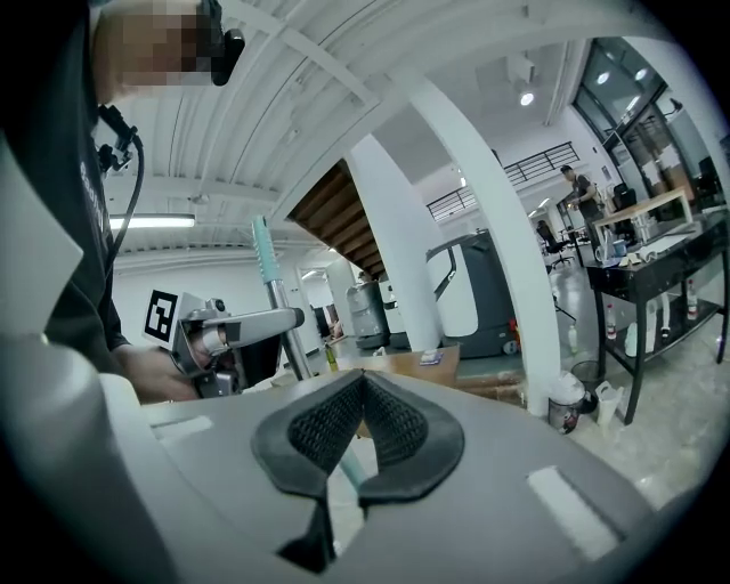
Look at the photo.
the spot at 451,339 z distance from camera	1.4 metres
measured depth of the spot at 492,175	0.7 metres
the spot at 407,261/the spot at 451,210 farther from lens	The spot at 451,210
